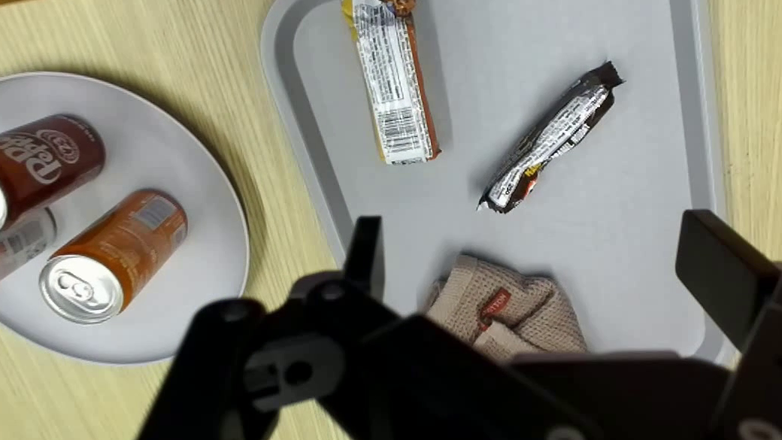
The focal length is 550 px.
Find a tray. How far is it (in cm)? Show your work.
Pixel: (480, 97)
Edge pixels: (297, 160), (718, 128)
Size in pixels = sqrt((718 - 297)**2 + (160 - 128)**2) = 422 px
Real size ~ 30.8 cm
Depth = focal length * real size / size in pixels = 550 * 30.8 / 422 = 40.1 cm
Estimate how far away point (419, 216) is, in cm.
44.5
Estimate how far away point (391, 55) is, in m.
0.37
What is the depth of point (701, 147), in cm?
40.3
